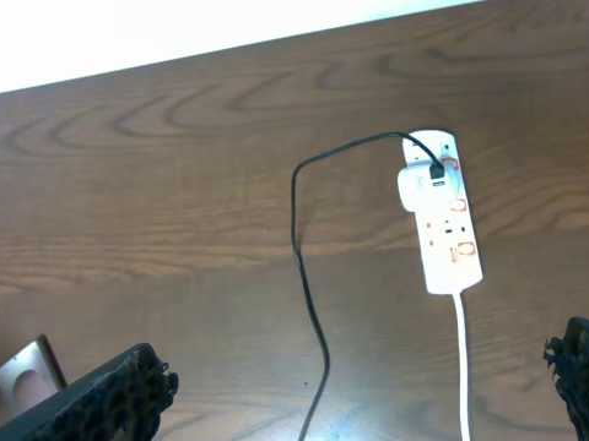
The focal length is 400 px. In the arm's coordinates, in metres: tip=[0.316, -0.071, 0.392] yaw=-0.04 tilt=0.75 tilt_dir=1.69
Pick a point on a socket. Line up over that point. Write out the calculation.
Socket: at (449, 233)
Going straight down, the gripper lands at: (394, 349)
Offset right in the image ≈ 0.069 m
Offset up in the image ≈ 0.132 m
Image right, in the arm's axes = (cos(yaw), sin(yaw)) = (cos(-0.04), sin(-0.04)) = (0.999, -0.040)
Image up, in the arm's axes = (-sin(yaw), cos(yaw)) = (0.040, 0.999)
Move = offset right × image right + offset up × image up = 0.069 × (0.999, -0.040) + 0.132 × (0.040, 0.999) = (0.074, 0.129) m
Goal = tip + move = (0.316, -0.071) + (0.074, 0.129) = (0.390, 0.058) m
Distance to move = √(0.074² + 0.129²) = 0.149 m
Lined up before the move (within 0.02 m)? 0.149 ≥ 0.02, so no
